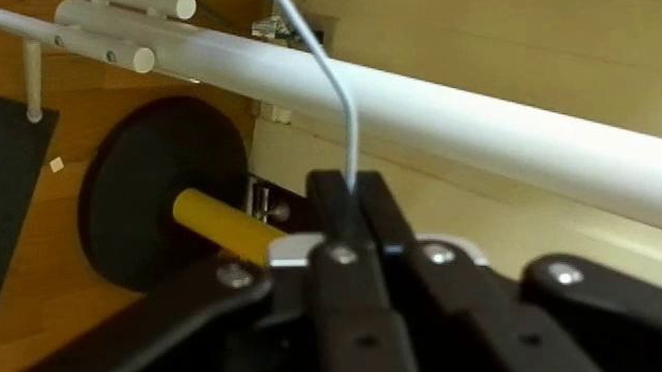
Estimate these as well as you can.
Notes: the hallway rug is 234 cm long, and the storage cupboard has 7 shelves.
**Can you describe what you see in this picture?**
I see my black gripper fingers and a thin grey wire in front of a thick white pole, with a black disc and a yellow tube over a wooden floor.

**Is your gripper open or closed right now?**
Closed, around a thin wire.

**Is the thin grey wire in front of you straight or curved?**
The thin grey wire is curved.

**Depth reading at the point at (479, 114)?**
Approx. 400 millimetres

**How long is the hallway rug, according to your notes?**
234 cm

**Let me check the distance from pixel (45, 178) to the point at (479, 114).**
Approx. 873 millimetres

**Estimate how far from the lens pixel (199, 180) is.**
Approx. 1335 millimetres

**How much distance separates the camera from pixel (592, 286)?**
Approx. 124 millimetres

